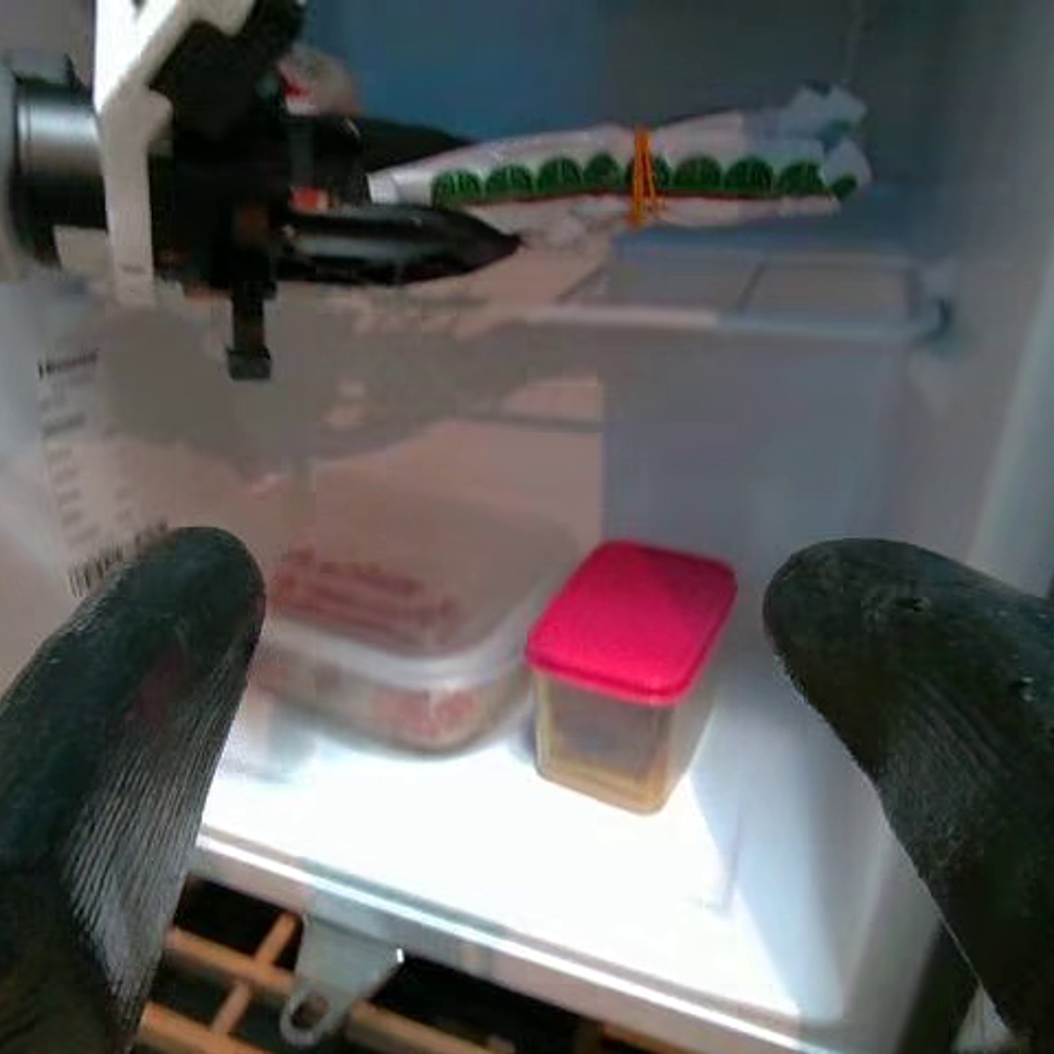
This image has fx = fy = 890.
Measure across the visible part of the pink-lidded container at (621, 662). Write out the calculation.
Actual size ≈ 10.1 cm
Endpoints: (592, 794), (647, 545)
Size in the image = √((647 − 592)² + (794 − 545)²) = 255 px
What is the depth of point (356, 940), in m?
0.326
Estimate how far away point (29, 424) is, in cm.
37.5
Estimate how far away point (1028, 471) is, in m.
0.167
